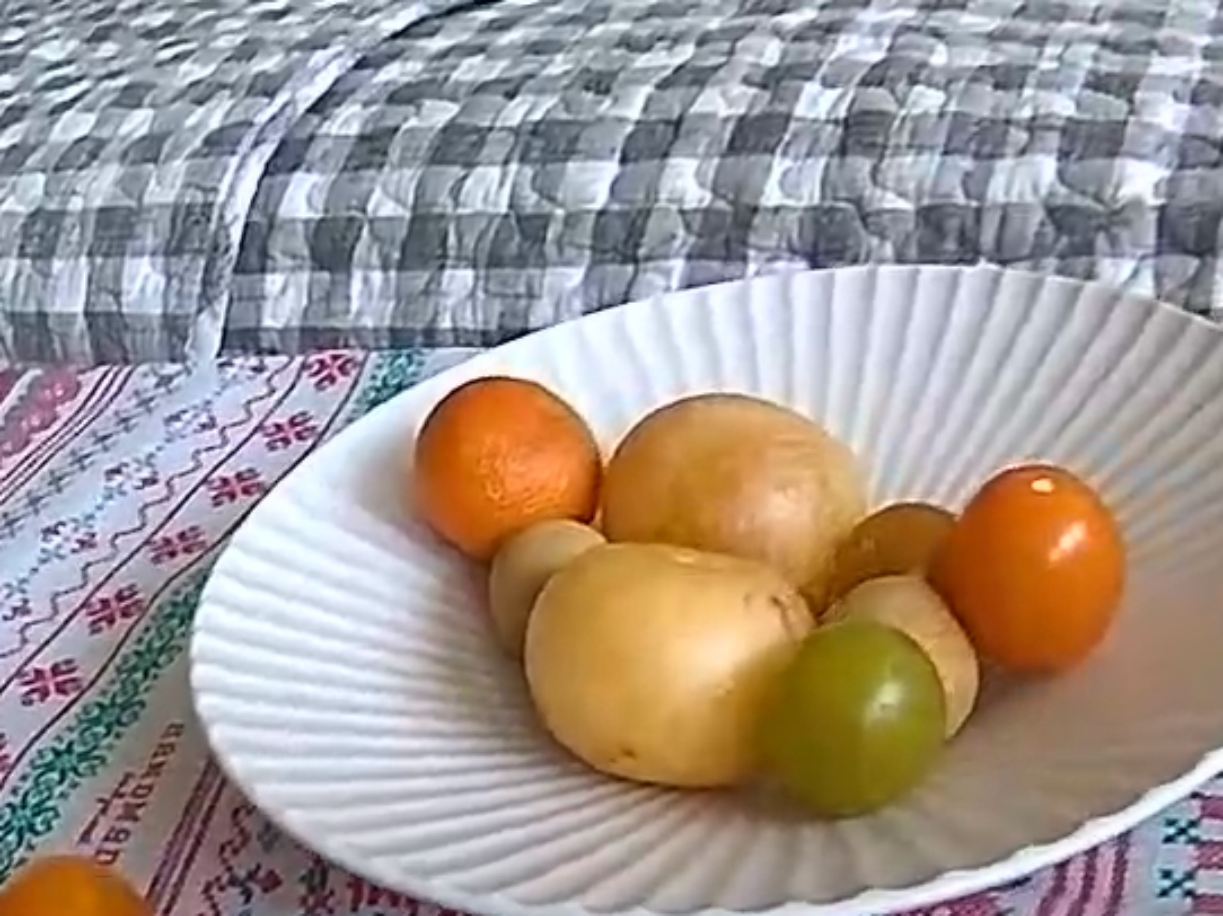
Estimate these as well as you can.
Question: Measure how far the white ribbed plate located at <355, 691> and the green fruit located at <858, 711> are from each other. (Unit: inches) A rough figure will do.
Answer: 4

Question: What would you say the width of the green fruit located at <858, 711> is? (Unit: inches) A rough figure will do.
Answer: 1

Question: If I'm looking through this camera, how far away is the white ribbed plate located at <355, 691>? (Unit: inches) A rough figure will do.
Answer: 12

